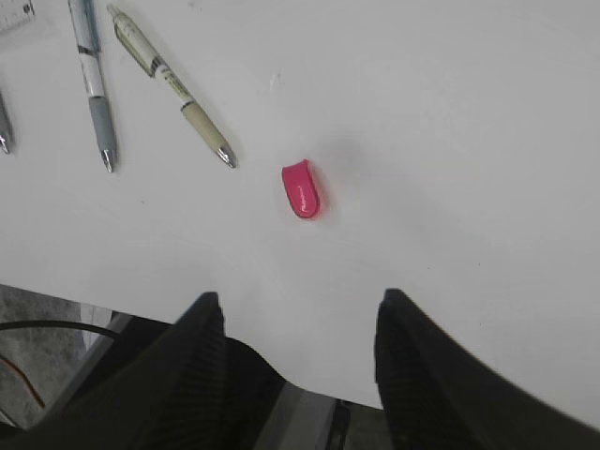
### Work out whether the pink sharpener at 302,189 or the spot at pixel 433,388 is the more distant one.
pink sharpener at 302,189

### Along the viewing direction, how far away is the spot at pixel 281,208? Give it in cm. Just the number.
32.4

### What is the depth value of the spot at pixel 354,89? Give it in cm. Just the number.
31.2

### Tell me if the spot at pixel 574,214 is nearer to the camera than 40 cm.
yes

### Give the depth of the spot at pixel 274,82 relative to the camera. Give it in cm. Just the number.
32.1

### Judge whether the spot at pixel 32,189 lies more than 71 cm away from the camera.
no

